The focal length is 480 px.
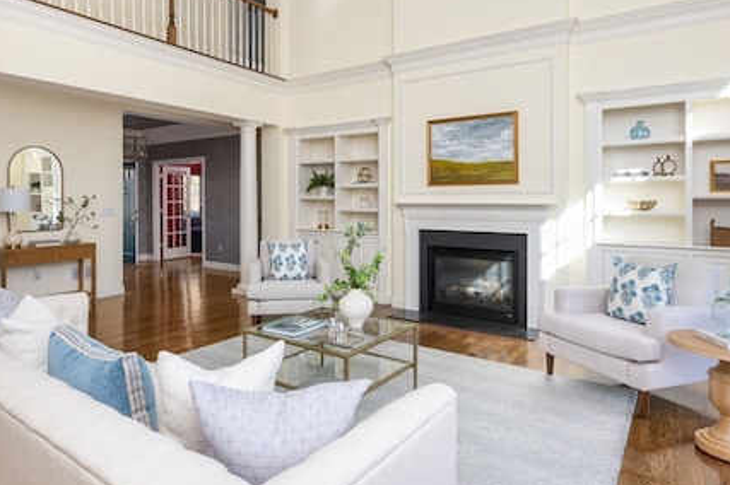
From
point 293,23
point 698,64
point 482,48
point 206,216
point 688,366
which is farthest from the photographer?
point 206,216

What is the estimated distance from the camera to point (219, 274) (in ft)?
27.2

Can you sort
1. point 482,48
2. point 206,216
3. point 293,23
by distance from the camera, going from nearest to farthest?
point 482,48 < point 293,23 < point 206,216

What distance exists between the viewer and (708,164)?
4.45 m

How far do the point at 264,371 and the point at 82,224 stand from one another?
5.66m

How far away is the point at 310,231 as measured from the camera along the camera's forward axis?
649 cm

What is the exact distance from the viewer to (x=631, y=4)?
14.7 ft

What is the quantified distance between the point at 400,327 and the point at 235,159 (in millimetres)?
6361

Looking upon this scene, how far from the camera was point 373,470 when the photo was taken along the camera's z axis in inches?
40.8

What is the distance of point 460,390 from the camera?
3.37 metres

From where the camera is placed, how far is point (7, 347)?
1752 mm

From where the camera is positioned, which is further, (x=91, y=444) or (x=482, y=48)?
(x=482, y=48)

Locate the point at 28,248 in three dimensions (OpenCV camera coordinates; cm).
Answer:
(-375, 7, 507)

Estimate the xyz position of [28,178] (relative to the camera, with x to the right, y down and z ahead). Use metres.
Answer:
(-4.01, -0.76, 5.37)

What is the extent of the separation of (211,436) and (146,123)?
9514 mm

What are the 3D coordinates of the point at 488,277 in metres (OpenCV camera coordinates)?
(1.28, 0.35, 5.31)

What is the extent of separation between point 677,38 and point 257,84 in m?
4.50

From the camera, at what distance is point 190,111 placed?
5303 millimetres

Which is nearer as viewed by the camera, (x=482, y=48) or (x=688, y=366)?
(x=688, y=366)

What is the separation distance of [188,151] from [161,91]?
492cm

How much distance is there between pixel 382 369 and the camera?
133 inches

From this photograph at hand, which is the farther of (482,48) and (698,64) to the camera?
(482,48)

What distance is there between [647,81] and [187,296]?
5.66 meters
